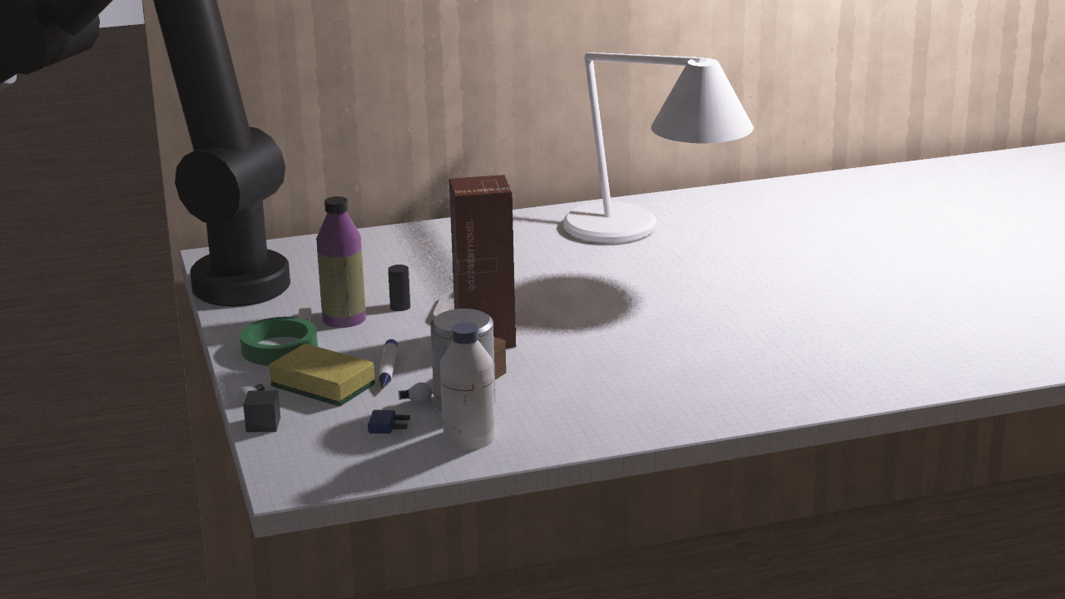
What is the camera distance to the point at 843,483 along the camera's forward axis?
308.3 centimetres

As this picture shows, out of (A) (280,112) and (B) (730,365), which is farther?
(A) (280,112)

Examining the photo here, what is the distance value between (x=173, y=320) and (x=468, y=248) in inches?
76.35

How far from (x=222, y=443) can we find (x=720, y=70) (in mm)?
1010

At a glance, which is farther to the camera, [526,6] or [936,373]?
[526,6]

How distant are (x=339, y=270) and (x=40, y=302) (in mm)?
2016

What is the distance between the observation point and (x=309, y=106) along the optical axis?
8.300ft

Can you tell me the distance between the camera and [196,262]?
239.4cm

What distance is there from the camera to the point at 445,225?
8.530 ft

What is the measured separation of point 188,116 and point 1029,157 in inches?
54.85

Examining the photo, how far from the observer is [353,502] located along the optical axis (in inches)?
73.33

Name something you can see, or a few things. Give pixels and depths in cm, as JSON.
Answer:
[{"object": "bulb", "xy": [417, 393], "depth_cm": 205.0}, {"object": "box", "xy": [484, 250], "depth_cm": 214.2}]

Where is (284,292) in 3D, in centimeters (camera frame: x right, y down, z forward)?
(-34.5, -1.0, 238.0)

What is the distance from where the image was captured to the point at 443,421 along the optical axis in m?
1.967

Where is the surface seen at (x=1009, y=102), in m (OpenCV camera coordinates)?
(0.799, -0.330, 2.872)

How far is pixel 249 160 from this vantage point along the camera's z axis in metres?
2.291

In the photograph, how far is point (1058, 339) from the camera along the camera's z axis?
86.42 inches
